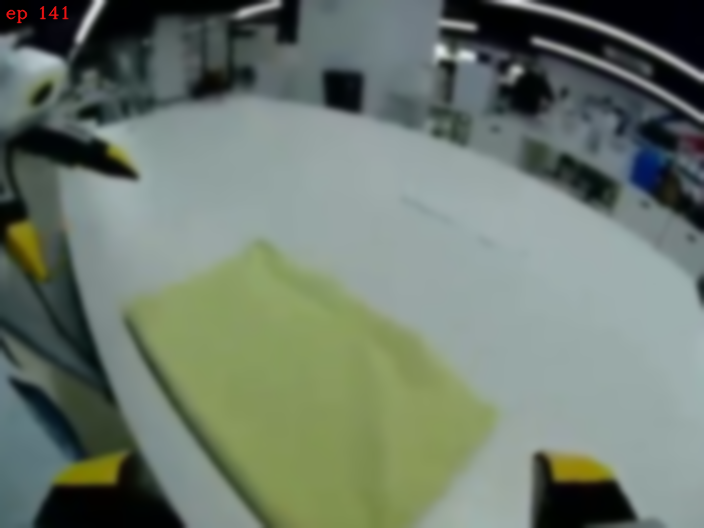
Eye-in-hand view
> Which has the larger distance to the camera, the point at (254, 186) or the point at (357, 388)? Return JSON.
{"answer": "point at (254, 186)"}
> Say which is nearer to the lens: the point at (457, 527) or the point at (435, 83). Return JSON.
{"answer": "point at (457, 527)"}
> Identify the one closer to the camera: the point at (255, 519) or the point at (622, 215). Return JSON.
{"answer": "point at (255, 519)"}
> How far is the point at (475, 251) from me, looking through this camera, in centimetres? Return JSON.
{"answer_cm": 52.8}
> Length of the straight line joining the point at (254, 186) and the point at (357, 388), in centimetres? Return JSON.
{"answer_cm": 49.4}
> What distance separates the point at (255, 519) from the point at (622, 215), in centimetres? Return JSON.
{"answer_cm": 245.4}
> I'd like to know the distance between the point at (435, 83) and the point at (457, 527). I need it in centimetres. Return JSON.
{"answer_cm": 289.0}
